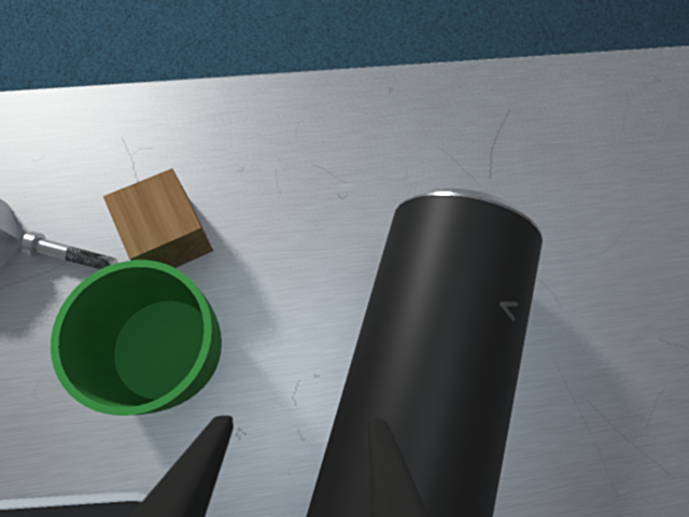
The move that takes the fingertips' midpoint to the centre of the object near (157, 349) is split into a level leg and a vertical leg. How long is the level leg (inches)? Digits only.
2.2

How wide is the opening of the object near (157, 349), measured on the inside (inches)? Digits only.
1.6

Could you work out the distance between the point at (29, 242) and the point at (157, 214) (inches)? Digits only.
2.1

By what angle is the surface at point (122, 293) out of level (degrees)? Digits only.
86

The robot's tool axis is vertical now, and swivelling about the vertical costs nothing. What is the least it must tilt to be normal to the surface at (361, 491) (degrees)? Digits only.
36

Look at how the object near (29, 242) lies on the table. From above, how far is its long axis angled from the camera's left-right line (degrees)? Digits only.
14

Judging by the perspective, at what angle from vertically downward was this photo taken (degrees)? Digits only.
18

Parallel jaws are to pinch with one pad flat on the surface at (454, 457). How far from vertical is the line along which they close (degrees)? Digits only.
11

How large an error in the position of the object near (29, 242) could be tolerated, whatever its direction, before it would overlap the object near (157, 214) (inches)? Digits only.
0.3

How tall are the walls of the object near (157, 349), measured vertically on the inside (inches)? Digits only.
1.4

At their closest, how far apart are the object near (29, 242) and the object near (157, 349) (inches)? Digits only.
0.6

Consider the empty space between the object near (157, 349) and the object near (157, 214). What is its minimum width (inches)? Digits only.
0.2

